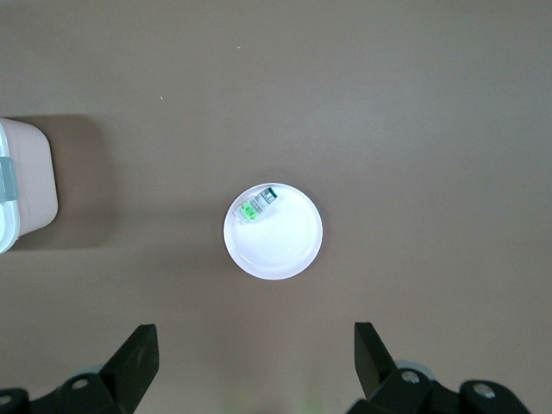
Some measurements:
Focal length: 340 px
Assess: is the pink plate at (279, 251) narrow enough for a finger spread of 0.1 m?
nope
How far should the small green-and-silver switch at (256, 204) move left/right, up/down and forward/back, in the camera's frame, to reach where the pink plate at (279, 251) is?
right by 0.042 m / down by 0.089 m / forward by 0.037 m
